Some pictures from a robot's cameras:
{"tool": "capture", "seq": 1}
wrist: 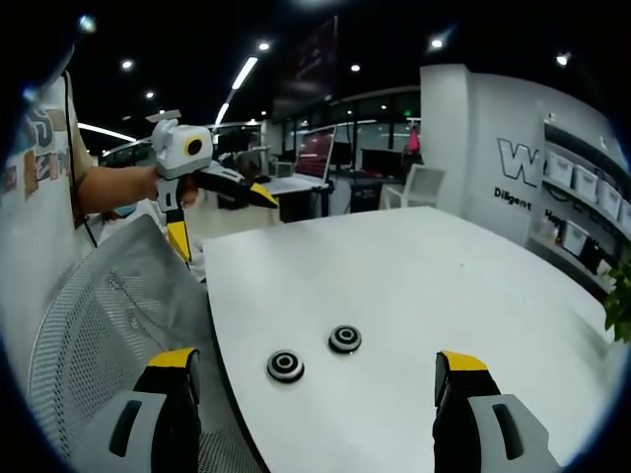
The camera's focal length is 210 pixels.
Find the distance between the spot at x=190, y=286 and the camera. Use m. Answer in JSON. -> {"answer_m": 0.321}
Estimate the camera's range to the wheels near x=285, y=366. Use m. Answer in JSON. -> {"answer_m": 0.212}
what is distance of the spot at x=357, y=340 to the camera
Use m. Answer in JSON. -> {"answer_m": 0.252}
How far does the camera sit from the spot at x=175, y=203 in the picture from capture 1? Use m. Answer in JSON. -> {"answer_m": 0.212}
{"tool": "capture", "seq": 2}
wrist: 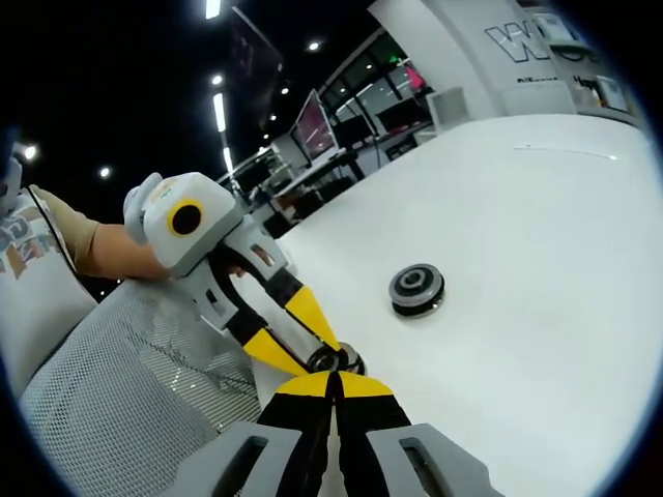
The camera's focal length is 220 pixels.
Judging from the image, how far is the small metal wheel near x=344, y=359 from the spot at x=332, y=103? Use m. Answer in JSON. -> {"answer_m": 4.533}
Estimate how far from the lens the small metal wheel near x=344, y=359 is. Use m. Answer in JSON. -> {"answer_m": 0.131}
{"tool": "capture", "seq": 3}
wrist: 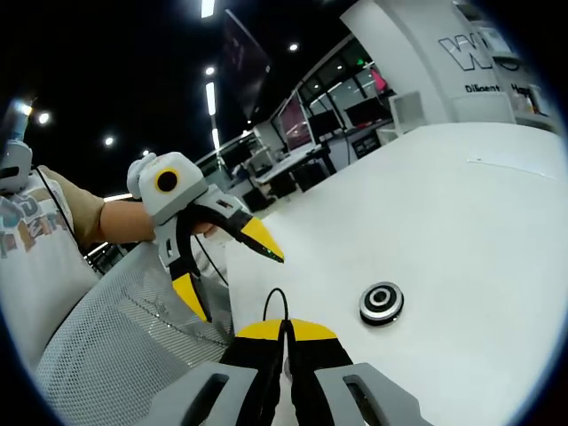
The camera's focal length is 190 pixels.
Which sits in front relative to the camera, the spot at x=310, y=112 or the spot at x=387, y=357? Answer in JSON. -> {"answer": "spot at x=387, y=357"}
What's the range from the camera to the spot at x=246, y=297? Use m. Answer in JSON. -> {"answer_m": 0.276}
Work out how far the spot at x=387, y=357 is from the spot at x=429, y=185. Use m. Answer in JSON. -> {"answer_m": 0.313}
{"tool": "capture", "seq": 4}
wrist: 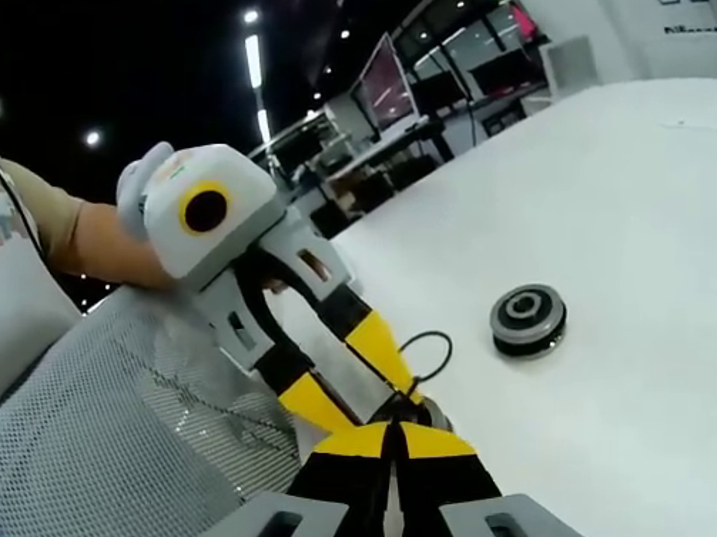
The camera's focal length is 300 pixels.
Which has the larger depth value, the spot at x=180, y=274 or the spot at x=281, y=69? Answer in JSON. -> {"answer": "spot at x=281, y=69"}
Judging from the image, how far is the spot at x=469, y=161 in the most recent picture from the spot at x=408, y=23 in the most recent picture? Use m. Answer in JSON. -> {"answer_m": 3.814}
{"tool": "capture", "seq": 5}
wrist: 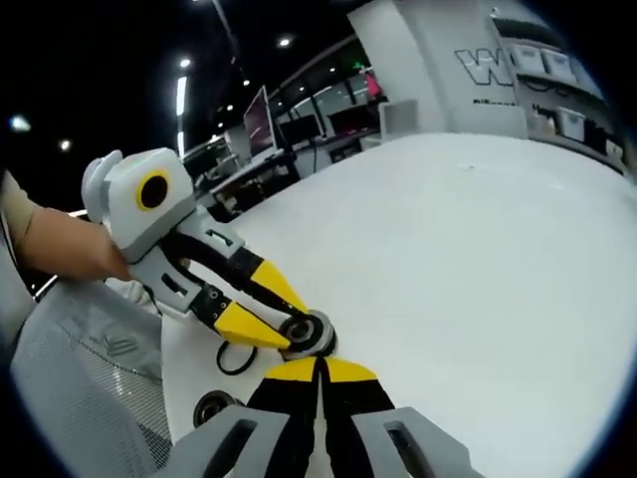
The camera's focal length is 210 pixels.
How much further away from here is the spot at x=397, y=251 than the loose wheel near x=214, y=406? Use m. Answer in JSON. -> {"answer_m": 0.102}
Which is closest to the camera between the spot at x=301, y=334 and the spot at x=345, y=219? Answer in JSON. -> {"answer": "spot at x=301, y=334"}
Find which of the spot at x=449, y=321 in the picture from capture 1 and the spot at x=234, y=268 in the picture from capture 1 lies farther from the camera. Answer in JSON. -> {"answer": "spot at x=234, y=268 in the picture from capture 1"}
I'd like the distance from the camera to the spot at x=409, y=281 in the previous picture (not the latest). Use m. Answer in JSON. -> {"answer_m": 0.278}
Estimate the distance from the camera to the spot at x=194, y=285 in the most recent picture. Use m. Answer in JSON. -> {"answer_m": 0.121}
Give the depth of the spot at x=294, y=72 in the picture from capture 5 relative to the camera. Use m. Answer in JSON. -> {"answer_m": 2.705}
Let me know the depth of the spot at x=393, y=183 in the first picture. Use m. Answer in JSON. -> {"answer_m": 1.986}
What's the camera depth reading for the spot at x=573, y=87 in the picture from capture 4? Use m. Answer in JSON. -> {"answer_m": 1.146}
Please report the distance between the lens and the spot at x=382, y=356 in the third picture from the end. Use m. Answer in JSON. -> {"answer_m": 0.111}
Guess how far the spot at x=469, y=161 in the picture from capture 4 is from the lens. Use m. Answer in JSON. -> {"answer_m": 0.543}
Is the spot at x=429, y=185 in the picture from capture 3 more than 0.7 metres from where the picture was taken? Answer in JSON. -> {"answer": false}
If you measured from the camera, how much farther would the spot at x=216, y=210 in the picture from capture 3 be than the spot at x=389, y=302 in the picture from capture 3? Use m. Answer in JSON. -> {"answer_m": 0.047}
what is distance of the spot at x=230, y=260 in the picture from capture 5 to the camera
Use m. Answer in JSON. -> {"answer_m": 0.141}
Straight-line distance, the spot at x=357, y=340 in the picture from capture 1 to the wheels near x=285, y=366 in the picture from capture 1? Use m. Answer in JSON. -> {"answer_m": 0.098}
